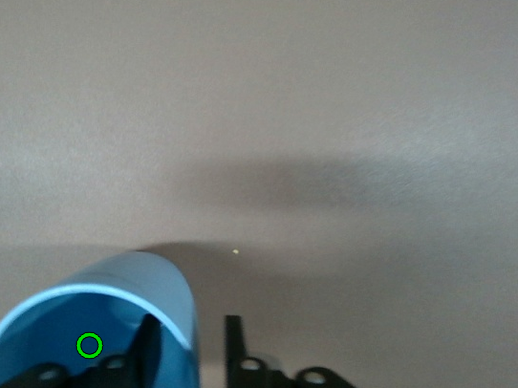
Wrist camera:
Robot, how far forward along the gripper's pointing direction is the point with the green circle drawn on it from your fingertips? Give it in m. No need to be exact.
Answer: 0.03m
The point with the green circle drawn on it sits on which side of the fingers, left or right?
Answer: Left
